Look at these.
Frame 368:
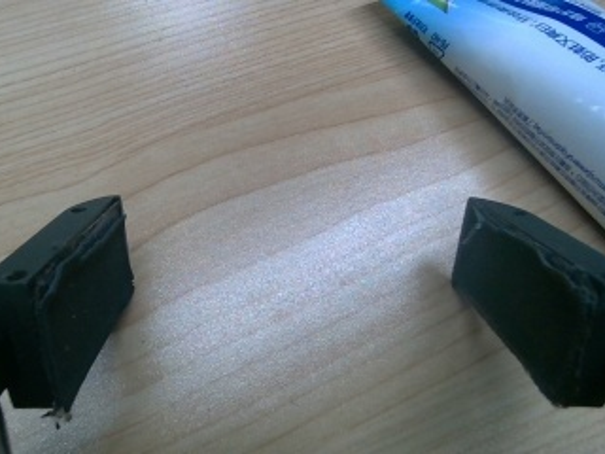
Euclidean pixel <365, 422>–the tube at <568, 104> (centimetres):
9.3
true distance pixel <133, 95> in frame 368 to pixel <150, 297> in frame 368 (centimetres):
6.6
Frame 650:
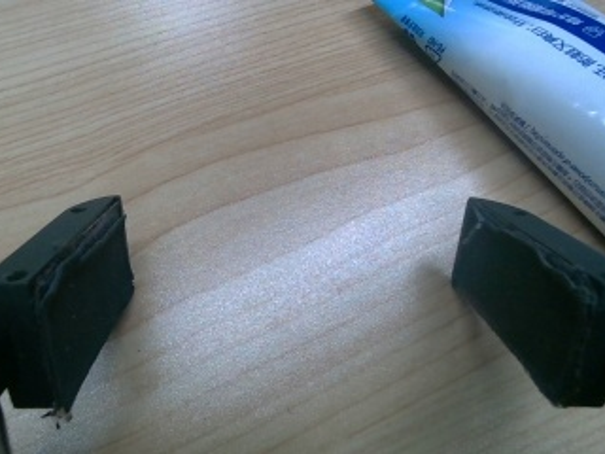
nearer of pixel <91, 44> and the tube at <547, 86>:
tube at <547, 86>
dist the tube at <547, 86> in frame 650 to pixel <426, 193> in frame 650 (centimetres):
4.0
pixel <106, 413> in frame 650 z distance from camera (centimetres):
8.8
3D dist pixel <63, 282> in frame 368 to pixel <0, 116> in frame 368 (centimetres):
8.6
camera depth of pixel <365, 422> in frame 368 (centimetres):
9.4
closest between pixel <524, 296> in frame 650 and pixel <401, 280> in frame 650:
pixel <524, 296> in frame 650
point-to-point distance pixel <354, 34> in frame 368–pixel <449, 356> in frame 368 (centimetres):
10.8
